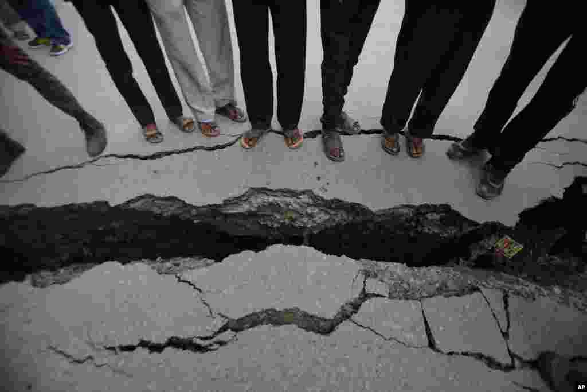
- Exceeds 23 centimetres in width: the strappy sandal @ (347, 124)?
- no
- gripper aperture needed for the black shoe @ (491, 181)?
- That'd be about 11 centimetres.
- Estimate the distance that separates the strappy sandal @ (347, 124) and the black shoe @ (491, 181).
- My estimate is 79 centimetres.
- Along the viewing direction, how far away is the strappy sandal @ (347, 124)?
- The camera is 193 centimetres from the strappy sandal @ (347, 124).
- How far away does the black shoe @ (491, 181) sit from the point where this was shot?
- It's about 162 centimetres away.
